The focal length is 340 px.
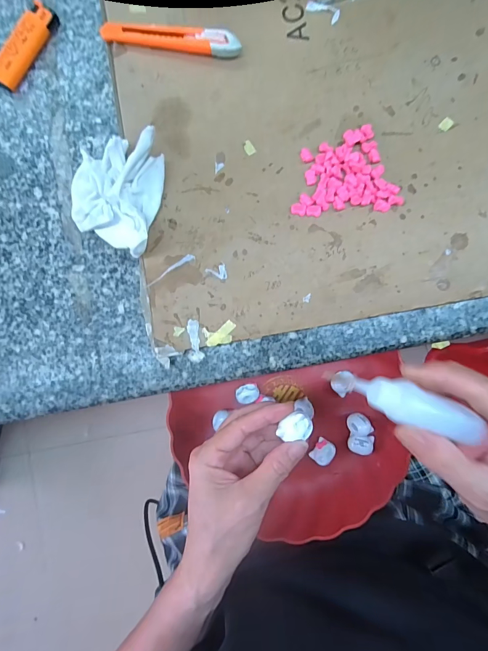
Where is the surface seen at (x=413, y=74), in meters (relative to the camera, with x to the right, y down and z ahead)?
(0.141, -0.208, 0.286)

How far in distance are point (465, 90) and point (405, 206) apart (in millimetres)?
108

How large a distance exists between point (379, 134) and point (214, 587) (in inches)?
14.35

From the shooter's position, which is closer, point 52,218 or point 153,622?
point 153,622

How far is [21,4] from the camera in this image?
32.1cm

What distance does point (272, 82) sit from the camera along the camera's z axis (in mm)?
293

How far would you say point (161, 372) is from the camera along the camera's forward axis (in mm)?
294

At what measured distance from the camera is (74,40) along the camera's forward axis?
31.6 cm

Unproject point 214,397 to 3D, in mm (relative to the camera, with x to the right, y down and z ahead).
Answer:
(-34, 82, 391)

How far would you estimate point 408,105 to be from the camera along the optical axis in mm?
284

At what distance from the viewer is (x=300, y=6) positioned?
0.296 metres

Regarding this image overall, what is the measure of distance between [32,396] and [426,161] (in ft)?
1.265

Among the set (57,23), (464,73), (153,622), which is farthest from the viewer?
(57,23)

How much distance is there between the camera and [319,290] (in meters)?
0.280

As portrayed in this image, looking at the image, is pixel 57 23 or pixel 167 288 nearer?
pixel 167 288

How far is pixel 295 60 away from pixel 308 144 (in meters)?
0.076

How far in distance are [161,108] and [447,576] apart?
17.76 inches

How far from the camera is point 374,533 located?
332 millimetres

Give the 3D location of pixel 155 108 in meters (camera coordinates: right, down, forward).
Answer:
(-0.076, -0.186, 0.295)

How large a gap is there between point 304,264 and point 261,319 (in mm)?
57

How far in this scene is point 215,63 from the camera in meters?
0.295

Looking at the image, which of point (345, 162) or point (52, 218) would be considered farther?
point (52, 218)

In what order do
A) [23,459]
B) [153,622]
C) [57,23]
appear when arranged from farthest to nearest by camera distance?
[23,459] > [57,23] > [153,622]
